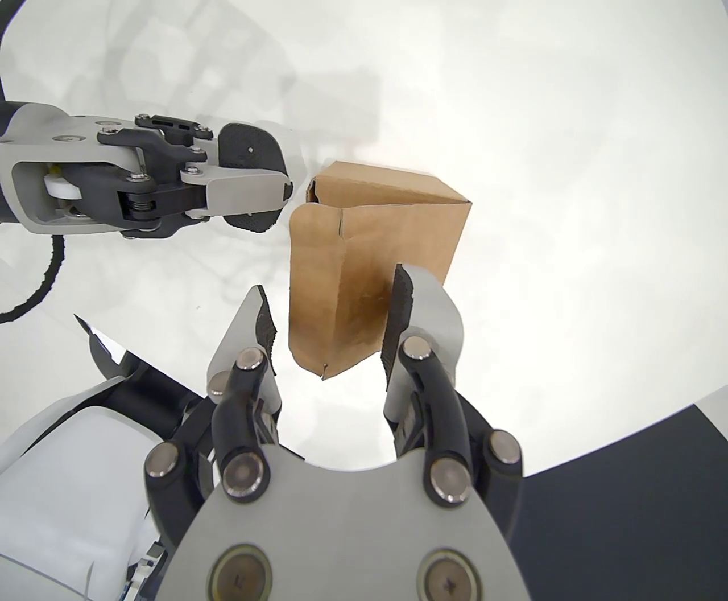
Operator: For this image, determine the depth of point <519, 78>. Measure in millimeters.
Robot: Approx. 168 mm
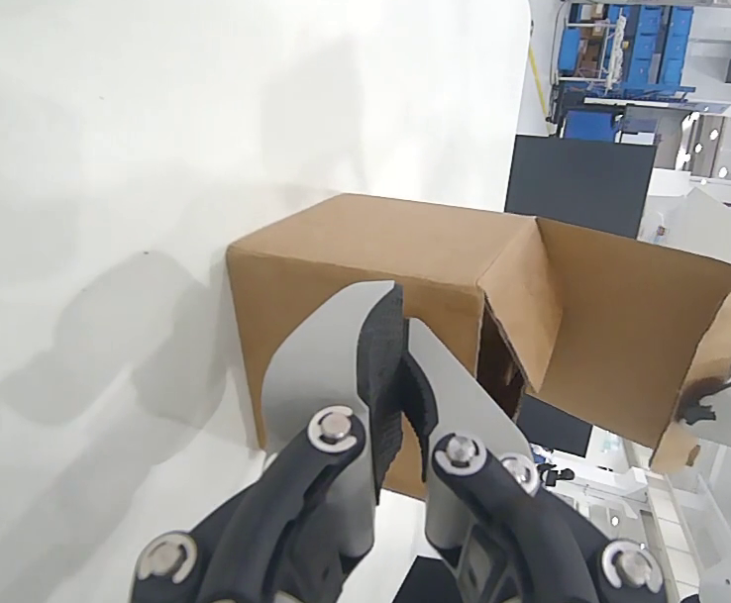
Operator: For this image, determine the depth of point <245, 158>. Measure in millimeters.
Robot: Approx. 152 mm
